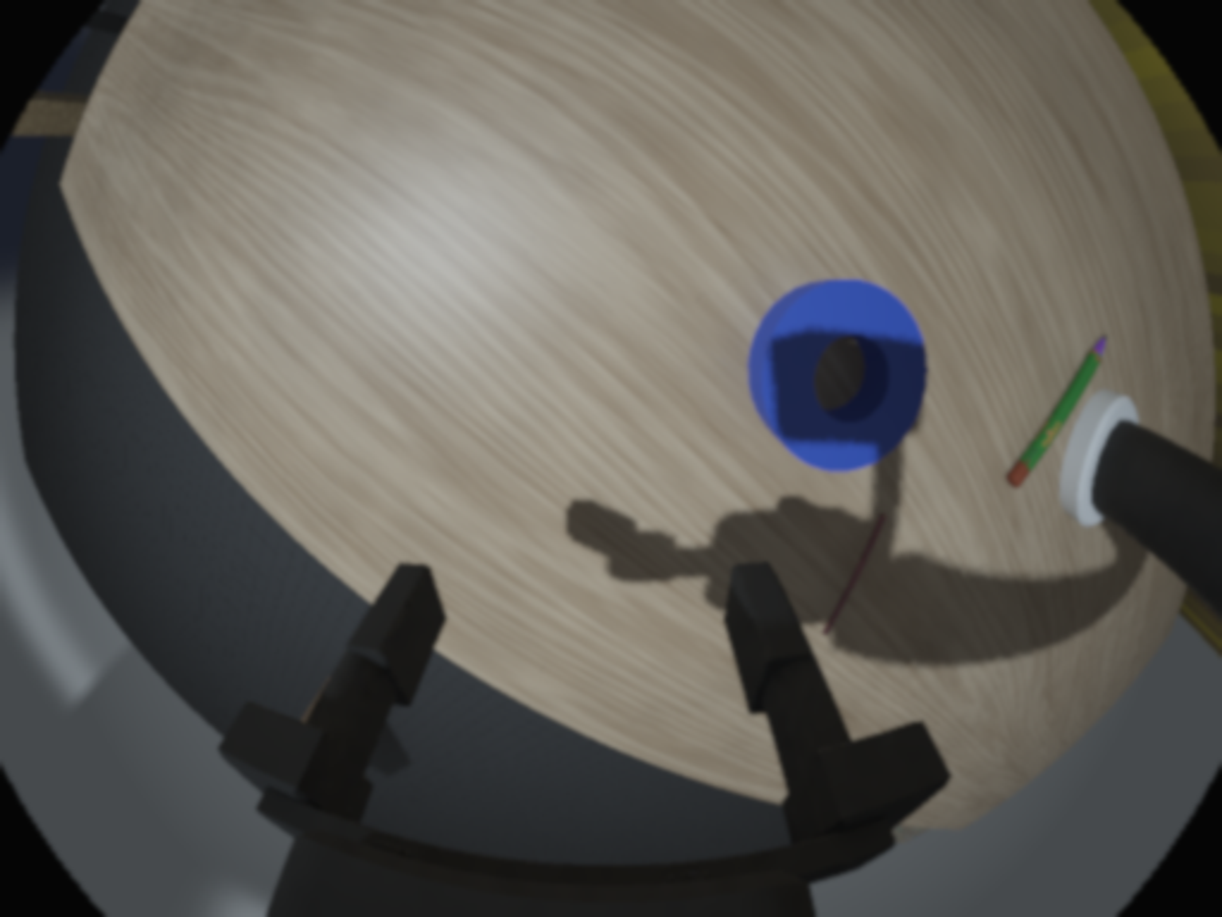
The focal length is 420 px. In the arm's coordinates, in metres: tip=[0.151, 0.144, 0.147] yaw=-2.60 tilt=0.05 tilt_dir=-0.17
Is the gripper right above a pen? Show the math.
Pen: pixel (1056, 416)
Going straight down, the gripper lands at: (599, 482)
Gap right in the image ≈ 0.247 m
Gap up in the image ≈ 0.035 m
Image right, in the arm's axes = (cos(yaw), sin(yaw)) = (cos(-2.60), sin(-2.60)) = (-0.857, -0.516)
Image up, in the arm's axes = (-sin(yaw), cos(yaw)) = (0.516, -0.857)
Move = gap right · image right + gap up · image up = 0.247 · (-0.857, -0.516) + 0.035 · (0.516, -0.857) = (-0.194, -0.157) m
Goal = tip + move = (0.151, 0.144) + (-0.194, -0.157) = (-0.043, -0.013) m
Length of the move = √((-0.194)² + (-0.157)²) = 0.250 m
Lined up (within 0.02 m)? 0.250 ≥ 0.02, so no
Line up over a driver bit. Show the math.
Driver bit: pixel (855, 574)
Going straight down, the gripper lands at: (599, 482)
Gap right in the image ≈ 0.123 m
Gap up in the image ≈ -0.051 m
Image right, in the arm's axes = (cos(yaw), sin(yaw)) = (cos(-2.60), sin(-2.60)) = (-0.857, -0.516)
Image up, in the arm's axes = (-sin(yaw), cos(yaw)) = (0.516, -0.857)
Move = gap right · image right + gap up · image up = 0.123 · (-0.857, -0.516) + (-0.051) · (0.516, -0.857) = (-0.132, -0.020) m
Goal = tip + move = (0.151, 0.144) + (-0.132, -0.020) = (0.019, 0.124) m
Length of the move = √((-0.132)² + (-0.020)²) = 0.134 m
Lined up before the move (within 0.02 m)? 0.134 ≥ 0.02, so no
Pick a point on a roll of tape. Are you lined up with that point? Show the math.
Roll of tape: pixel (879, 390)
Going straight down, the gripper lands at: (599, 482)
Gap right in the image ≈ 0.107 m
Gap up in the image ≈ 0.042 m
Image right, in the arm's axes = (cos(yaw), sin(yaw)) = (cos(-2.60), sin(-2.60)) = (-0.857, -0.516)
Image up, in the arm's axes = (-sin(yaw), cos(yaw)) = (0.516, -0.857)
Move = gap right · image right + gap up · image up = 0.107 · (-0.857, -0.516) + 0.042 · (0.516, -0.857) = (-0.070, -0.091) m
Goal = tip + move = (0.151, 0.144) + (-0.070, -0.091) = (0.081, 0.053) m
Length of the move = √((-0.070)² + (-0.091)²) = 0.115 m
Lined up (within 0.02 m)? 0.115 ≥ 0.02, so no
